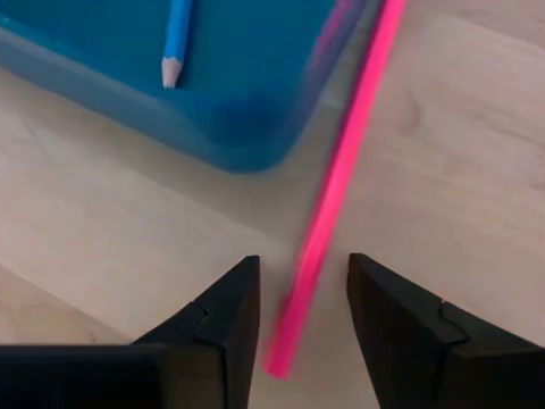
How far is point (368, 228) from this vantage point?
0.106 meters

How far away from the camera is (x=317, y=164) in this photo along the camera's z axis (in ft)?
0.362

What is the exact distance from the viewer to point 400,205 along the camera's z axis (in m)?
0.107

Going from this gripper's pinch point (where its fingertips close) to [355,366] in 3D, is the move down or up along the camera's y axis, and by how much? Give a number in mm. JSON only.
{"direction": "down", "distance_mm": 25}

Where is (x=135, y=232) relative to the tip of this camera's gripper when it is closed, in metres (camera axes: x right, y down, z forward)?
(-0.050, -0.011, 0.001)

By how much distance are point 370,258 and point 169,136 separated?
2.64 inches

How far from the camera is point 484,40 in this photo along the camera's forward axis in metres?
0.115

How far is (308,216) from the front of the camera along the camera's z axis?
10.8 centimetres

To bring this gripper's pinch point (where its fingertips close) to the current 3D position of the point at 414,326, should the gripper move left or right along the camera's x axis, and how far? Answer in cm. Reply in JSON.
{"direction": "right", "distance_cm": 1.7}

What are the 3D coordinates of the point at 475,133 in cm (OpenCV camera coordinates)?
(6.0, -2.1, 10.9)

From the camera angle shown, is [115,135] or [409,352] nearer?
[409,352]

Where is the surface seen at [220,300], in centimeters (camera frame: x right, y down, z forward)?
(-1.0, 1.9, 7.4)

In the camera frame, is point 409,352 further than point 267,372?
No

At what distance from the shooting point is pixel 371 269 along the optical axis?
0.305 ft

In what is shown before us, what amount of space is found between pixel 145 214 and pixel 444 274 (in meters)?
0.088

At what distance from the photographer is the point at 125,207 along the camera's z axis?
11.1cm

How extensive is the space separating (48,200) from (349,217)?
9.3cm

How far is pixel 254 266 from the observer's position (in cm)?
9.6

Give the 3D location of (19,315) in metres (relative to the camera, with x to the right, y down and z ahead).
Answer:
(-0.075, 0.033, 0.107)

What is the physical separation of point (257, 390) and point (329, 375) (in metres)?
0.020

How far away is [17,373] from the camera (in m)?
0.034

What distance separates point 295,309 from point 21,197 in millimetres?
92

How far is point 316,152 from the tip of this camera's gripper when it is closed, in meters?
0.035

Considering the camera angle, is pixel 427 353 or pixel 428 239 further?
pixel 428 239
